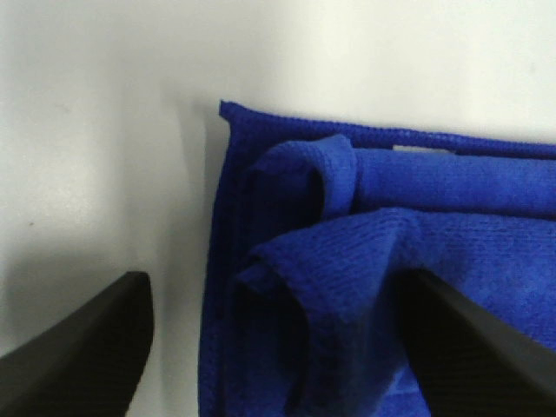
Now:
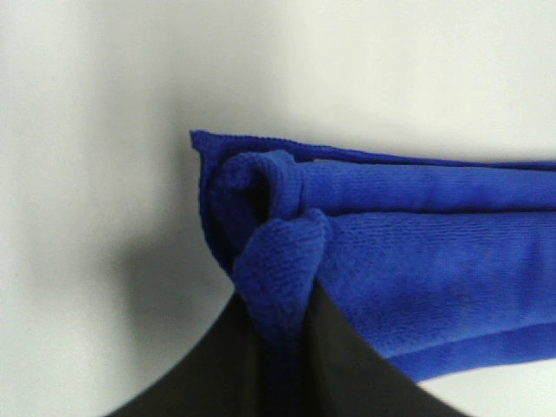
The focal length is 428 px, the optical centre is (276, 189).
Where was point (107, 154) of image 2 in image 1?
out of view
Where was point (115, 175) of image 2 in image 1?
out of view
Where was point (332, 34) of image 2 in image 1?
out of view
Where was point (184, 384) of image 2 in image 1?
on the gripper
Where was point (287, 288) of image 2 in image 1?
on the gripper
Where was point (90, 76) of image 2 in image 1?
out of view
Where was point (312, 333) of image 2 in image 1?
on the gripper
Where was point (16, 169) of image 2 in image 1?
out of view
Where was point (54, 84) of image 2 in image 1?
out of view
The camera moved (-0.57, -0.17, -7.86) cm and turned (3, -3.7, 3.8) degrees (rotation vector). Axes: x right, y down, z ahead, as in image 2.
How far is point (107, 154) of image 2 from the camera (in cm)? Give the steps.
Same point in image 1: out of view, so can't triangulate
Depth: about 18.4 cm
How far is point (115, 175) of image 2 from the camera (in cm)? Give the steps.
Same point in image 1: out of view, so can't triangulate
Depth: about 18.6 cm
